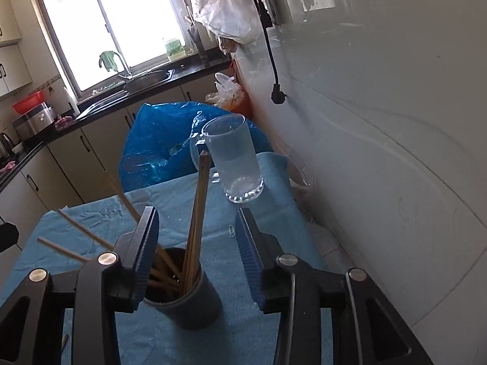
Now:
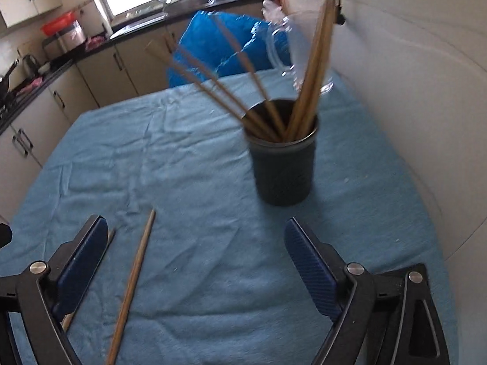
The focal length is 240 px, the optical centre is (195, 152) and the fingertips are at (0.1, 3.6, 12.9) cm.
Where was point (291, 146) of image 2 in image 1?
[182, 300]
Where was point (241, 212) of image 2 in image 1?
[158, 332]
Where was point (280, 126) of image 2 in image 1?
[176, 271]
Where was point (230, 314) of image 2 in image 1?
out of view
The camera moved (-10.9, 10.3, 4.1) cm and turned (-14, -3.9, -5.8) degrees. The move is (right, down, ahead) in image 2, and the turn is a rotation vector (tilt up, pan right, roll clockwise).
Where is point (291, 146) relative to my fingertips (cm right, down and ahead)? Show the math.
Match in image 1: (182, 300)
Lens distortion: too large to triangulate
Estimated depth ≈ 19.9 cm
Right of the camera ≈ 8.5 cm
Down from the camera ≈ -0.5 cm
Offset = (right, down, depth) − fingertips = (8.5, -0.5, 19.9) − (0.1, 3.6, 12.9) = (8.4, -4.1, 7.0) cm
Between the fingers? no
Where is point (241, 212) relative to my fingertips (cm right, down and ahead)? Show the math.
Match in image 1: (158, 332)
Lens distortion: too large to triangulate
Estimated depth ≈ 27.7 cm
Right of the camera ≈ 5.5 cm
Down from the camera ≈ 7.3 cm
Offset = (right, down, depth) − fingertips = (5.5, 7.3, 27.7) − (0.1, 3.6, 12.9) = (5.4, 3.7, 14.8) cm
Between the fingers? no
